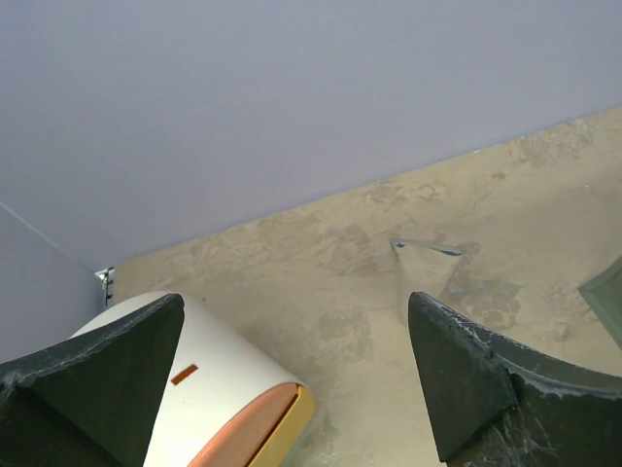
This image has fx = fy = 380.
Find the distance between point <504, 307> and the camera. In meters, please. 0.535
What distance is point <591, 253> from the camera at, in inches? 22.0
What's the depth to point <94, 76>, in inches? 17.2
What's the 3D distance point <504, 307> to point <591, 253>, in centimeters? 16.3
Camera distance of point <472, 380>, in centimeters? 9.0
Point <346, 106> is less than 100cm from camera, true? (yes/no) yes
